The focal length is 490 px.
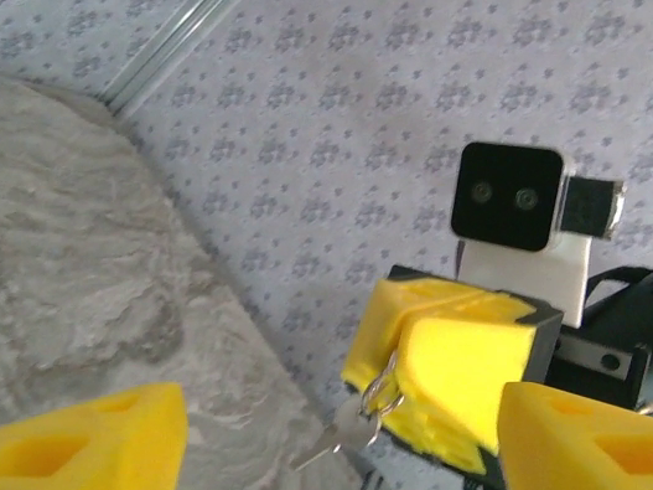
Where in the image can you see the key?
(346, 436)

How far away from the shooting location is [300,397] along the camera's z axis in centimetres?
71.3

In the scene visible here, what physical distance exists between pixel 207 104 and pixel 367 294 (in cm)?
39.4

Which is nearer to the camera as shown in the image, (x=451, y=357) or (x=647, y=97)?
(x=451, y=357)

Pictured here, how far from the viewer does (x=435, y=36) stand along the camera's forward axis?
65.2 cm

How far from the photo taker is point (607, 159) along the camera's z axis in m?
0.600

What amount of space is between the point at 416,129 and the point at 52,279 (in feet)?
1.577

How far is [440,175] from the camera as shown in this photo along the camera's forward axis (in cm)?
66.1

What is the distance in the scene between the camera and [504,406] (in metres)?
0.089

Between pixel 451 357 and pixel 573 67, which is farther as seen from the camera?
pixel 573 67

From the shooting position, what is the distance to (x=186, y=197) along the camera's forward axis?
2.612 ft

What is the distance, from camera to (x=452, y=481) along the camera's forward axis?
0.688 m

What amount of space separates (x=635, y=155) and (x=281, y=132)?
1.558ft

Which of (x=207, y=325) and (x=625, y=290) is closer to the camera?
(x=625, y=290)

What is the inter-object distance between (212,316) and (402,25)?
18.84 inches

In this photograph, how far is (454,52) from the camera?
64.6 centimetres

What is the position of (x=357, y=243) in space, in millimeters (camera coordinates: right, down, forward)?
(45, -2, 706)

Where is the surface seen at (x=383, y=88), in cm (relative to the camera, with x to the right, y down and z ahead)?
(8.1, -22.1, 67.9)
